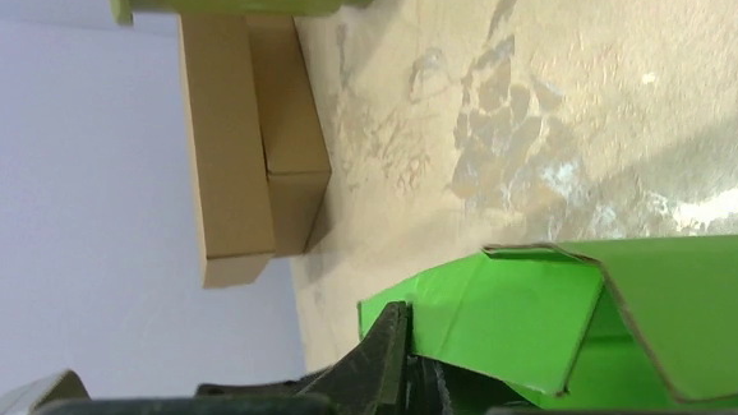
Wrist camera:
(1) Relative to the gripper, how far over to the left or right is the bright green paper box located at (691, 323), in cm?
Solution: Right 4 cm
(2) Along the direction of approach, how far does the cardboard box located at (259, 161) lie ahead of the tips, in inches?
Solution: 11 in
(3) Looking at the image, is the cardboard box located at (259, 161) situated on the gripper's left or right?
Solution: Left
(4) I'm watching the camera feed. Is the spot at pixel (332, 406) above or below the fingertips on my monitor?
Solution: Below
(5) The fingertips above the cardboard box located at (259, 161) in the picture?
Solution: No
